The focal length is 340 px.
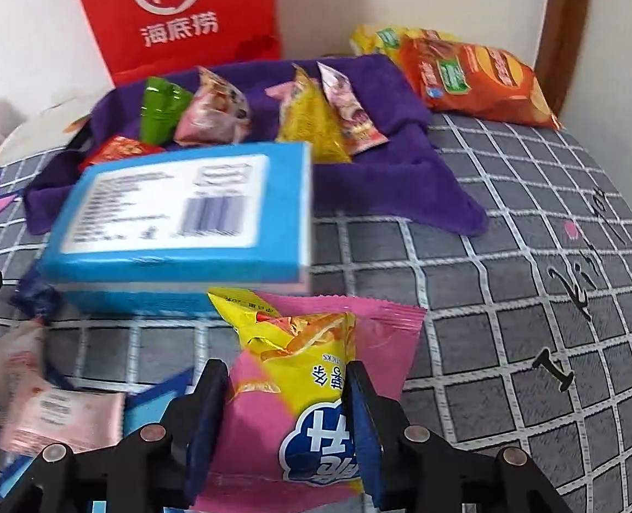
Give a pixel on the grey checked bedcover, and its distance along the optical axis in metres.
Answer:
[525, 294], 0.187 metres

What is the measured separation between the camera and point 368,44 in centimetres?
37.1

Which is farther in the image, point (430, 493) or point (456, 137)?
point (456, 137)

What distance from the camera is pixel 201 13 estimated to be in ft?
0.97

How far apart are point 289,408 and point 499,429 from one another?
0.12 m

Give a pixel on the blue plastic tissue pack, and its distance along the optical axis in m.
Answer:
[186,223], 0.152 m

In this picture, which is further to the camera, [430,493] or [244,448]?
[244,448]

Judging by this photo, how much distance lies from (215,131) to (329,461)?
232 mm

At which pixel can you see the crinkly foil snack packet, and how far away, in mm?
(306, 393), 93 mm

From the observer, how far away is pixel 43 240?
0.23m

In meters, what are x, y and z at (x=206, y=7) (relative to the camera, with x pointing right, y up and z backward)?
(-0.113, 0.285, -0.291)

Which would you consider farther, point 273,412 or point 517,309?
point 517,309

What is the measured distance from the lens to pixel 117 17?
276mm

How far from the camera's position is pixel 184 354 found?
16.9cm

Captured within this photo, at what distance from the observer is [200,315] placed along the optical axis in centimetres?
17.9

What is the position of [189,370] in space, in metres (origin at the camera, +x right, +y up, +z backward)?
(-0.067, -0.061, -0.164)

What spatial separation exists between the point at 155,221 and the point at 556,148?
1.317 feet

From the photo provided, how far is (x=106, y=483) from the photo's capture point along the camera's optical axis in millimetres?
53

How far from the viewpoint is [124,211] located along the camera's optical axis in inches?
6.25

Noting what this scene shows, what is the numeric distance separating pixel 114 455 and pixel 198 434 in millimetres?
22
